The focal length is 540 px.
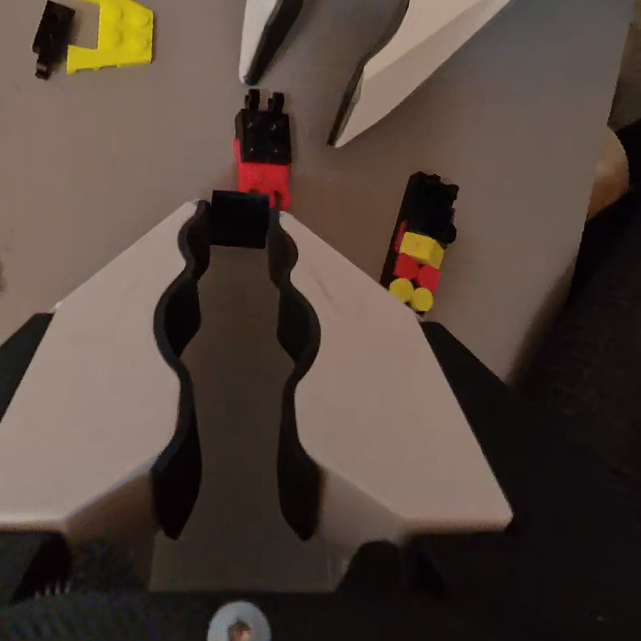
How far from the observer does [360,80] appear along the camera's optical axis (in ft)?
0.480

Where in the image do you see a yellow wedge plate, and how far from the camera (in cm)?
[113, 25], 14.7 cm

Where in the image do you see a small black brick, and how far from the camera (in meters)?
[237, 218], 0.152 meters

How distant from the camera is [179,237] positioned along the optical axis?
0.114 metres

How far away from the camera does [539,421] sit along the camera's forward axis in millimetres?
83

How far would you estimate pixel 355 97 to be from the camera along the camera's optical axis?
150 millimetres

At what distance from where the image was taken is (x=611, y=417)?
0.642 ft

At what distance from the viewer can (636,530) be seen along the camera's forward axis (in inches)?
2.82

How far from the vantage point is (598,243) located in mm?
237

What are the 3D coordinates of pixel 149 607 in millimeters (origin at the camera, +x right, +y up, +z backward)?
(-17, -27, -53)

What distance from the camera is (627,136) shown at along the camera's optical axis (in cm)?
39.9
